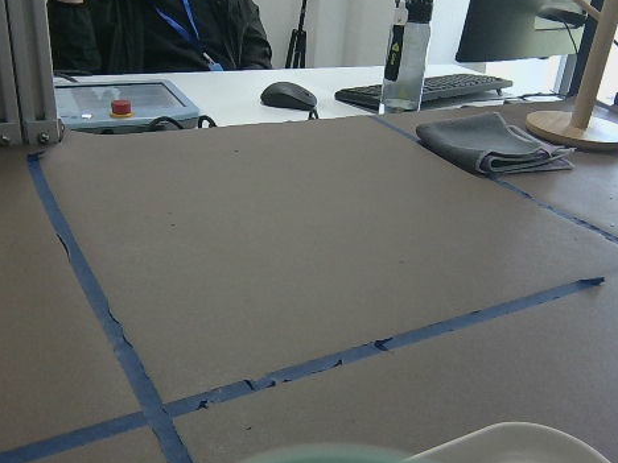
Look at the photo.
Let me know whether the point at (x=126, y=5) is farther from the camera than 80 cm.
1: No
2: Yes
2: Yes
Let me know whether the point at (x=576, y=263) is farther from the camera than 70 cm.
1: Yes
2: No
2: No
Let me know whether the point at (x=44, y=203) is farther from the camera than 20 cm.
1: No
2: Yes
2: Yes
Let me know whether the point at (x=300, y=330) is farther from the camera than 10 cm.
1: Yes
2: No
1: Yes
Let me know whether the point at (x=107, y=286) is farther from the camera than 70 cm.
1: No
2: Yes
1: No
